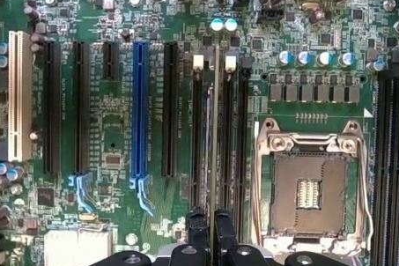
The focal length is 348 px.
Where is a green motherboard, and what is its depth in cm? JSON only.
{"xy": [112, 139], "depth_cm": 24.1}
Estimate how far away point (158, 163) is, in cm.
24.0
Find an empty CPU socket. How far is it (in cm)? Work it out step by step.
Pixel: (309, 192)
Endpoints: (307, 235), (310, 154)
Apparent size = √((310 - 307)² + (235 - 154)²) = 81 px
Real size ≈ 5.6 cm
Distance from the camera = focal length × real size / apparent size = 348 × 5.6 / 81 = 24.1 cm
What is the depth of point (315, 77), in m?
0.234
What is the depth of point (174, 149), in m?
0.236
